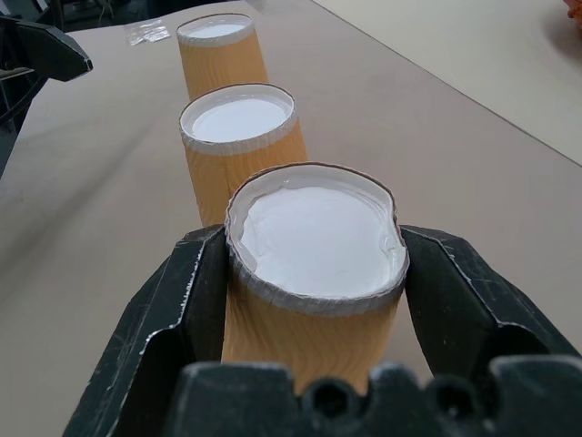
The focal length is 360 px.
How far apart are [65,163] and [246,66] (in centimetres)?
18.4

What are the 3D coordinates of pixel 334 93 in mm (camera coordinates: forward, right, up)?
(355, 50, 120)

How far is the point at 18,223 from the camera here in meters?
0.261

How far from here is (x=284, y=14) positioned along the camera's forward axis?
57.6cm

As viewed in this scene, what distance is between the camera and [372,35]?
463 mm

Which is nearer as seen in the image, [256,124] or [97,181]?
[256,124]

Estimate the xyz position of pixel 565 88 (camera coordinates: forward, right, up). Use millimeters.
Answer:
(314, 249, 112)

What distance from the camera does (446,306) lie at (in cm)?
7.6

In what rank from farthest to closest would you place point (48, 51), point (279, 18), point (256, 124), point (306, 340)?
point (279, 18), point (48, 51), point (256, 124), point (306, 340)

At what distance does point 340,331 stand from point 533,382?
39mm

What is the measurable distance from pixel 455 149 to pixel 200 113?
0.193 metres

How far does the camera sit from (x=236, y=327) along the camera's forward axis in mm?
104

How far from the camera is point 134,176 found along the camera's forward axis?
28.8cm

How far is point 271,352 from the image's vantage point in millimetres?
97

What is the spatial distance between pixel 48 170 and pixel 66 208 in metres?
0.067

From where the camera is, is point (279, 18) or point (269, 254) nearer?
point (269, 254)

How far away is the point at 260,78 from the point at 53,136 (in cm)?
22.4

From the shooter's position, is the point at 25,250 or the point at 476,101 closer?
the point at 25,250

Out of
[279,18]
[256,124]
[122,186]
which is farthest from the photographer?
[279,18]

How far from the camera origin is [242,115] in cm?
16.3

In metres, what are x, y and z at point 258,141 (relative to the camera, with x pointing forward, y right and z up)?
(0.149, -0.010, 0.031)

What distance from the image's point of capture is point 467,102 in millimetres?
315
